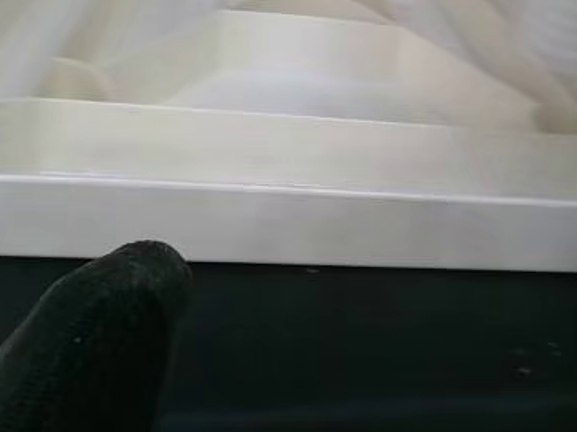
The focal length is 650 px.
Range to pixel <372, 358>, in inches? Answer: Looks like 8.3 inches.
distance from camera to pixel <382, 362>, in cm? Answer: Around 21.0 centimeters.
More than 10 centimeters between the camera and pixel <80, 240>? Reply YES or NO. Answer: YES
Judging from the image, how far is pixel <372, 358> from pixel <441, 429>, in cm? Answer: roughly 3.0 centimeters
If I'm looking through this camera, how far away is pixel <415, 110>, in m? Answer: Depth: 0.322 meters.
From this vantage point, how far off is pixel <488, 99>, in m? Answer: About 0.304 meters from the camera.
